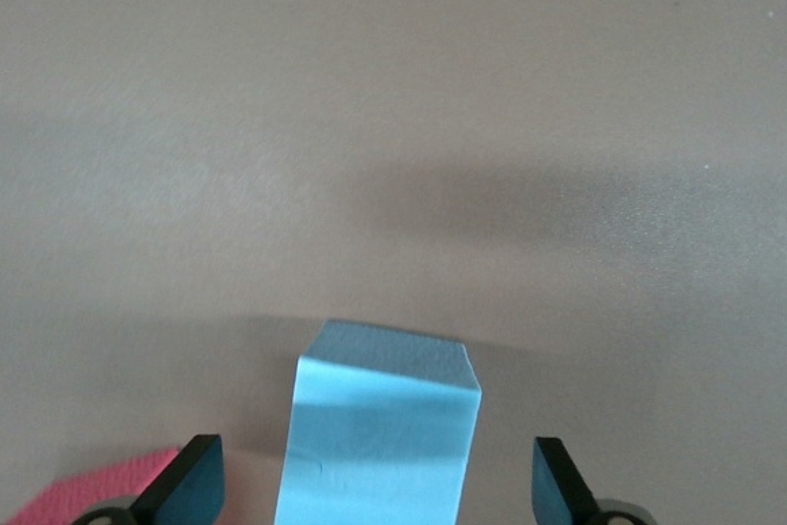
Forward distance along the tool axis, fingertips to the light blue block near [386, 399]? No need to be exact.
7 millimetres

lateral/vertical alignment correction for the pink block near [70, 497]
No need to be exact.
Left by 132 millimetres; down by 38 millimetres

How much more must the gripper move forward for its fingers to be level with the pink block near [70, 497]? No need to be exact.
50 millimetres

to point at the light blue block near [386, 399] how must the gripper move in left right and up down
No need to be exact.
Right by 3 millimetres; up by 20 millimetres

